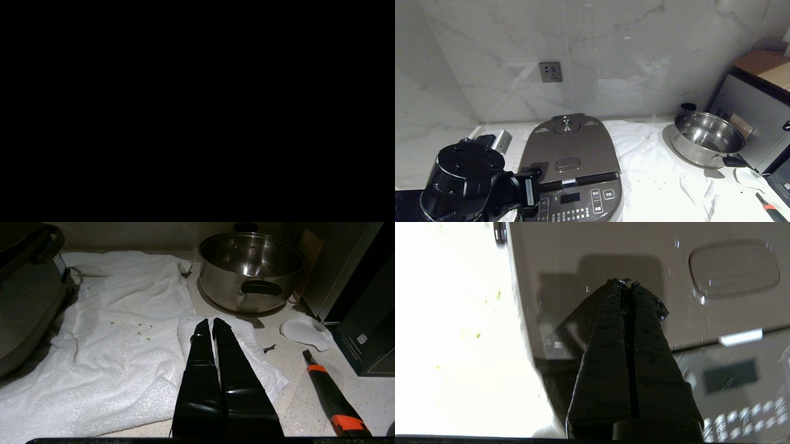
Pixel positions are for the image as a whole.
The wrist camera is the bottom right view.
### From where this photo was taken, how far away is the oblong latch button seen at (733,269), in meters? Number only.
0.163

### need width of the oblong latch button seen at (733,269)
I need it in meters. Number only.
0.037

